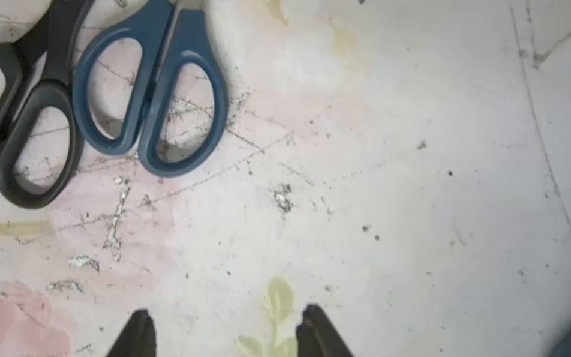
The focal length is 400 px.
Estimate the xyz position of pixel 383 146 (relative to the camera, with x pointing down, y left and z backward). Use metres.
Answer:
(-0.014, -0.041, -0.182)

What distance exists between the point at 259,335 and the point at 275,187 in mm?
78

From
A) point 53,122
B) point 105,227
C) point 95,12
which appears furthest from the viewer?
point 105,227

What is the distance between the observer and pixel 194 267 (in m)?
0.208

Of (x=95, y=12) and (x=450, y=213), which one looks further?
(x=450, y=213)

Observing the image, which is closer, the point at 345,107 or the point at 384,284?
the point at 345,107

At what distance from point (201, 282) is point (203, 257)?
14 millimetres

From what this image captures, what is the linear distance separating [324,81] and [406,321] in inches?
4.58

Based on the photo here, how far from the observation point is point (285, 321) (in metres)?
0.219

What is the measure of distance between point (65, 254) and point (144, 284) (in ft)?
0.146

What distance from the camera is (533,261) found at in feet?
0.668

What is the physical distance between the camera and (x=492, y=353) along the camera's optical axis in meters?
0.224

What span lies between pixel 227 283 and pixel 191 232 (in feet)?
0.100

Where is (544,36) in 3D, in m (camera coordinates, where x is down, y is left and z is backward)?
(-0.052, -0.098, -0.165)

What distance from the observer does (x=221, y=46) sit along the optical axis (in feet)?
0.541

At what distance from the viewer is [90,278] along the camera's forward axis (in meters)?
0.212

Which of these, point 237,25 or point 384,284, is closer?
point 237,25

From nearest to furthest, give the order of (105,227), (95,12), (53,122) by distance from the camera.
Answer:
(95,12) → (53,122) → (105,227)

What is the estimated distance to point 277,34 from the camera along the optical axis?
6.41 inches

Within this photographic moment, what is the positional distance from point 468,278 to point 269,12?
0.469 feet

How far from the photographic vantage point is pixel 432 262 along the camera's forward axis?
8.05 inches

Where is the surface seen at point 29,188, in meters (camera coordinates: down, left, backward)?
(0.006, 0.130, -0.192)

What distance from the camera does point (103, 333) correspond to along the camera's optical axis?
22.5 centimetres
